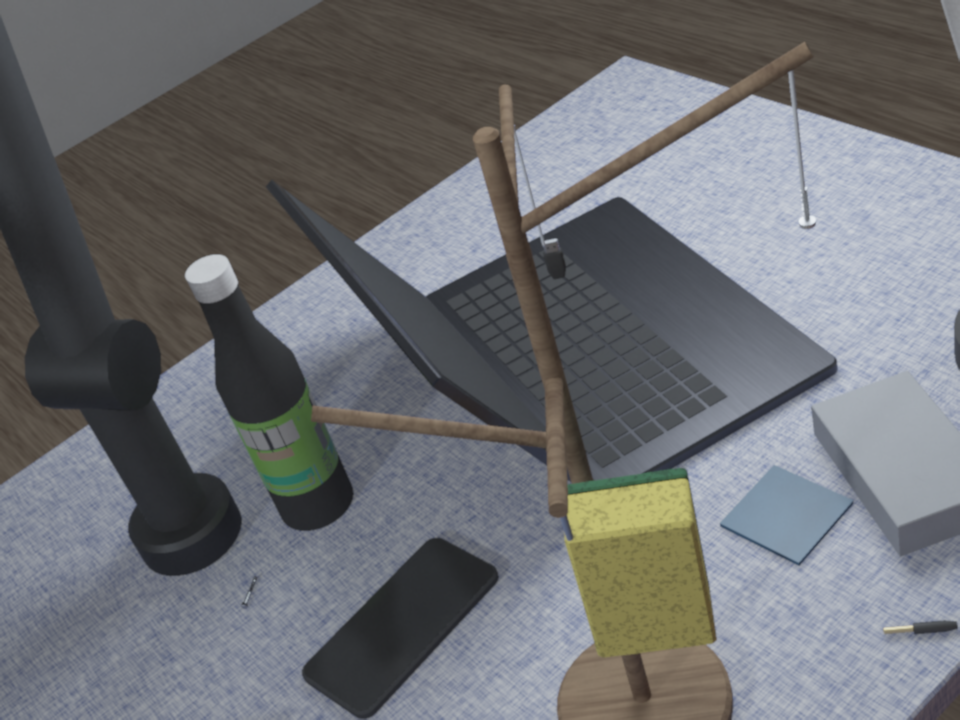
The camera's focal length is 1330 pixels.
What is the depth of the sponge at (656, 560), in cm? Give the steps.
True size ≈ 5.8 cm
Endpoints: (574, 573), (703, 554)
Apparent size = √((703 - 574)² + (573 - 554)²) = 130 px
Distance = focal length · true size / apparent size = 1330 · 5.8 / 130 = 59.3 cm
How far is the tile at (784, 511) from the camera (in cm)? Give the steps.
True size ≈ 6.4 cm
Endpoints: (747, 493), (827, 533)
Apparent size = √((827 - 747)² + (533 - 493)²) = 89 px
Distance = focal length · true size / apparent size = 1330 · 6.4 / 89 = 95.6 cm
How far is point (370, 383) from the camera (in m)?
1.120
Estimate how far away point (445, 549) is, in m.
0.946
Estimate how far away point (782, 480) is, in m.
0.924
